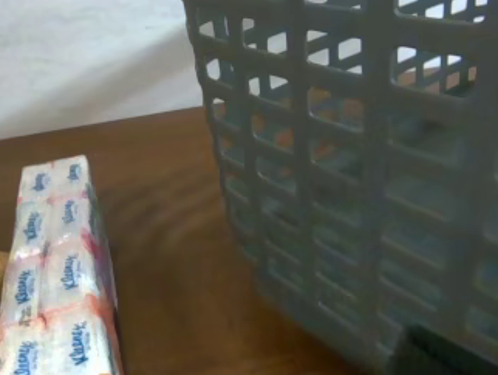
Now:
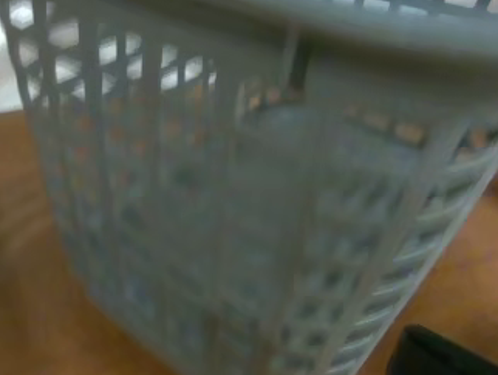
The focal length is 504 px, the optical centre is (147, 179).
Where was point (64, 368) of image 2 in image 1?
[234, 369]
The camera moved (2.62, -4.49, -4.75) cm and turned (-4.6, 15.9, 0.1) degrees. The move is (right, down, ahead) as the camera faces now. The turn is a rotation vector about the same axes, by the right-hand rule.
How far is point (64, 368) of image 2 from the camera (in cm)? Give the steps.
Match in image 1: (234, 369)
Lens distortion: small
Without the rotation = (234, 369) rotated by (4.6, -15.9, -0.1) degrees = (93, 322)
Shift in y = 322 − 368 = -46 px
Pixels from centre = 322 − 179 = 143 px
Depth = (focal length × move down − pixels from centre × move ahead) / shift = (504 × (-4.49) − 143 × (-4.75)) / (-46) = (-2262.96 − (-679.25)) / (-46) = -1583.71 / (-46) = 34.4 cm
